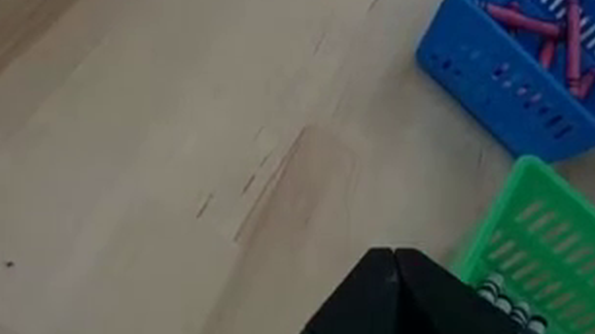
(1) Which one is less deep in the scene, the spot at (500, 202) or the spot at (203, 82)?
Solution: spot at (500, 202)
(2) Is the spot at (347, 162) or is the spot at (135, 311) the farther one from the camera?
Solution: spot at (347, 162)
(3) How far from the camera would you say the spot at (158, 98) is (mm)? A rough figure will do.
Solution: 264
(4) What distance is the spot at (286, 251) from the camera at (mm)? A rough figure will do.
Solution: 252
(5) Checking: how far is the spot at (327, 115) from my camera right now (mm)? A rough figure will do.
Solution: 294
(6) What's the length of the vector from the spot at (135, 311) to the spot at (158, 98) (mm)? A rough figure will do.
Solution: 90
